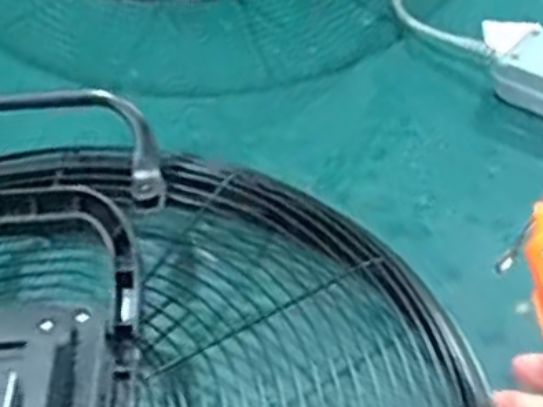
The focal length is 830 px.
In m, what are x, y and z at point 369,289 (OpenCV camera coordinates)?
(0.057, 0.050, 0.485)

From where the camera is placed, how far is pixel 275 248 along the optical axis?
19.68 inches

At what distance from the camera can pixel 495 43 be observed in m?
0.633

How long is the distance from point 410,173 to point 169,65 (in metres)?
0.205

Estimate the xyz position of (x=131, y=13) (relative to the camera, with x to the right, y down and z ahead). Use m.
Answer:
(-0.105, -0.145, 0.694)

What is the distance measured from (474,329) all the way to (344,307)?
7.8cm

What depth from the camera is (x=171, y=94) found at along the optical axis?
634mm

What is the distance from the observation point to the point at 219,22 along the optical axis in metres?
0.687

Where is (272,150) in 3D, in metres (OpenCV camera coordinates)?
(0.002, -0.035, 0.587)

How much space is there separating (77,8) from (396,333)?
1.279 ft

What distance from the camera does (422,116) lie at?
0.598 m

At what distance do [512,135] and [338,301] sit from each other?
0.189 metres

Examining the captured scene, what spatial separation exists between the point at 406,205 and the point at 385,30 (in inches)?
6.96

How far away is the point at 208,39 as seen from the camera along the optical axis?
2.216 ft

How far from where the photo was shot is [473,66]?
61.8 cm

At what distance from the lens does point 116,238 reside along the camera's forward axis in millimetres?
413

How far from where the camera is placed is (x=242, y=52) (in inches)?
26.11

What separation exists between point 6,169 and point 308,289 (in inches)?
6.95
